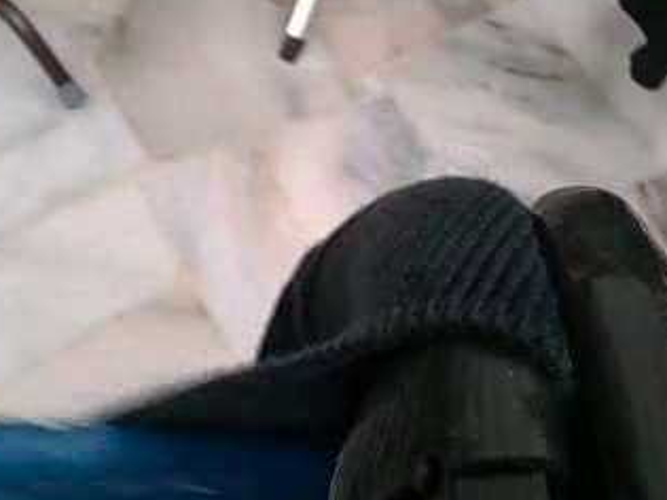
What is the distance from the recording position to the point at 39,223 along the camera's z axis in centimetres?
93.0

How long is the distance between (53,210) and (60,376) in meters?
0.189

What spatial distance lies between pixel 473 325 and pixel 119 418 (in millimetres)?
59

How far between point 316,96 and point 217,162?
0.550 feet

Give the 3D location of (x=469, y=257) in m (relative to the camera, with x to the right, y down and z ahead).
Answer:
(0.011, 0.001, 0.070)

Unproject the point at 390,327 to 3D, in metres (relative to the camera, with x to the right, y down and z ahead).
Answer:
(0.005, 0.006, 0.066)

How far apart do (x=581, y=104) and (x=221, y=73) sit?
49.8 cm

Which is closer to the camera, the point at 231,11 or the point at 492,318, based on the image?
the point at 492,318

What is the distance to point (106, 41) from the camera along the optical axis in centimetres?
106.3

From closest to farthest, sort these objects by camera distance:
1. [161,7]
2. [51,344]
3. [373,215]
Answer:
[373,215], [51,344], [161,7]

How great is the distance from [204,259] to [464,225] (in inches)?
34.87

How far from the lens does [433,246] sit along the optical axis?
73 millimetres

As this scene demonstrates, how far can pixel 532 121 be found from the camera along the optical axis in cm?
114.8

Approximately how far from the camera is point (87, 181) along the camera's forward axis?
0.965 metres

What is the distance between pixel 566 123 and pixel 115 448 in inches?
44.45

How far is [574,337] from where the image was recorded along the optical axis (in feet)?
0.215

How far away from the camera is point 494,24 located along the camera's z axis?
1229 mm

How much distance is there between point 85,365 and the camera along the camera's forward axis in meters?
0.869

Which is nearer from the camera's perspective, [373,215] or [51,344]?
[373,215]

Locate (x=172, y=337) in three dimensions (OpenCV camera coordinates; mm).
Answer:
(-167, 92, 899)

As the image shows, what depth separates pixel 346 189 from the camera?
3.376 ft

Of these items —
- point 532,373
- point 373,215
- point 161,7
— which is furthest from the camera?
point 161,7

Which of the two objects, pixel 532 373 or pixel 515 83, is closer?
pixel 532 373
